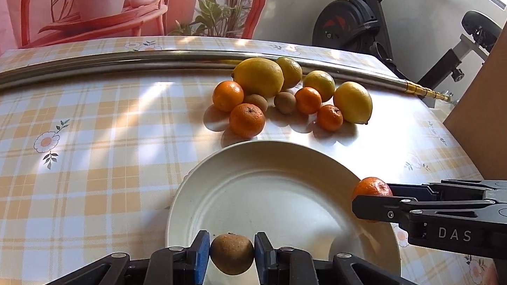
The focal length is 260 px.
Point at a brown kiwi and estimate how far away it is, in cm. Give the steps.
Position in the image: (232, 253)
Edges: (228, 274), (235, 234)
Span in pixels = sqrt((235 - 228)^2 + (274 - 234)^2) = 41 px
Physical span ≈ 2.3 cm
Distance = focal length * physical span / span in pixels = 260 * 2.3 / 41 = 14.6 cm
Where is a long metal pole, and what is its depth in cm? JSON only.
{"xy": [95, 64], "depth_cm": 29.7}
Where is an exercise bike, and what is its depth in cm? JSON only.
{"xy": [376, 19], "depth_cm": 92.8}
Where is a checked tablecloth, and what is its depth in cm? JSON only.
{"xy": [60, 166], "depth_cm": 21.5}
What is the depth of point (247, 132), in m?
0.271
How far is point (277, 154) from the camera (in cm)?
24.7
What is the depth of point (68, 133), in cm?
24.2
